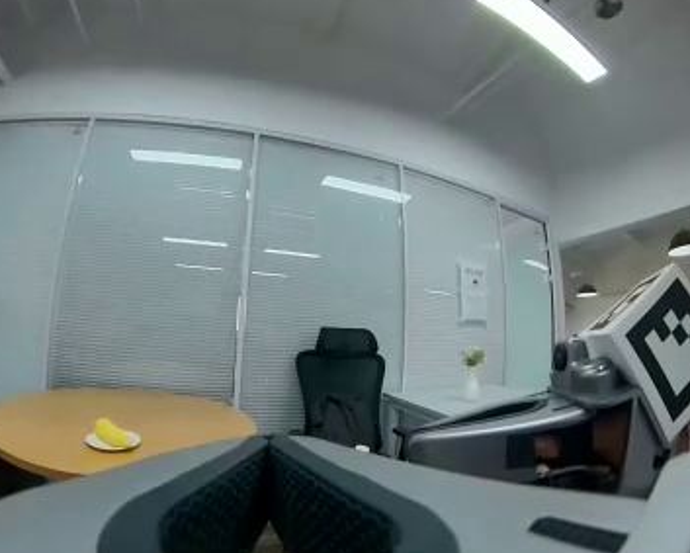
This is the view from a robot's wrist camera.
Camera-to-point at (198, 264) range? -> 1.5 meters
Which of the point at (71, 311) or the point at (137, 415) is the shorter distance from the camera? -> The point at (137, 415)
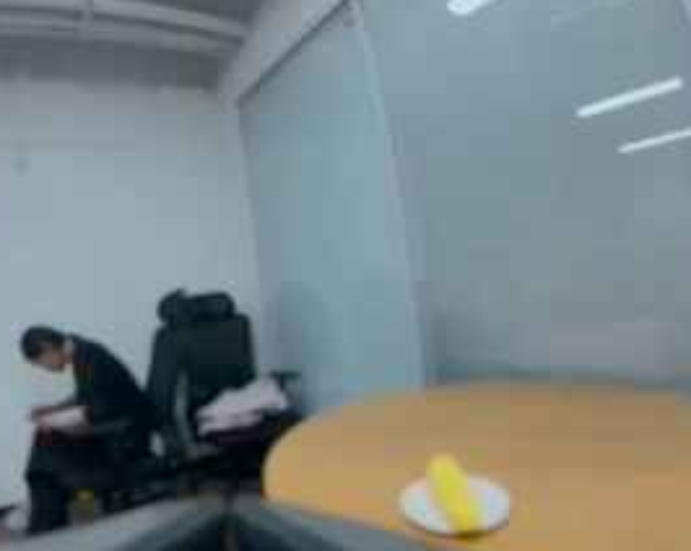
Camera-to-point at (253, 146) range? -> 2.4 meters
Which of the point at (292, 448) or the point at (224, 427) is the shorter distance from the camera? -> The point at (292, 448)
